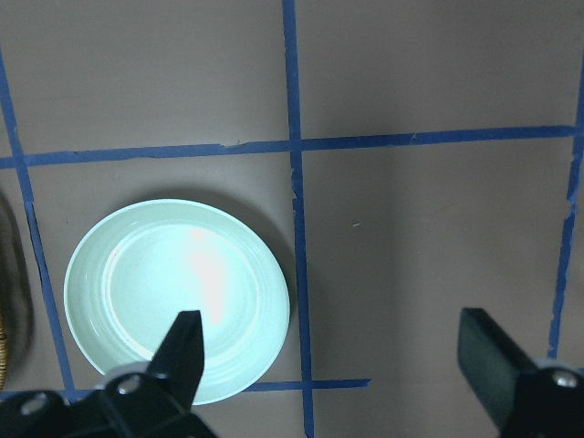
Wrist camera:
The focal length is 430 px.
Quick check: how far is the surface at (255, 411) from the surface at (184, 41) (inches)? My estimate is 13.9 inches.
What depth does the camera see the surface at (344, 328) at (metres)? Its depth is about 0.406 metres.
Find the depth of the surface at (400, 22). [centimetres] It's roughly 33.6 centimetres from the lens.
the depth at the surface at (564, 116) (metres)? 0.354 metres from the camera.
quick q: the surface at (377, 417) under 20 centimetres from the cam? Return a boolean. False
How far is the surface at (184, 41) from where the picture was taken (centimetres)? It's about 34.1 centimetres away.
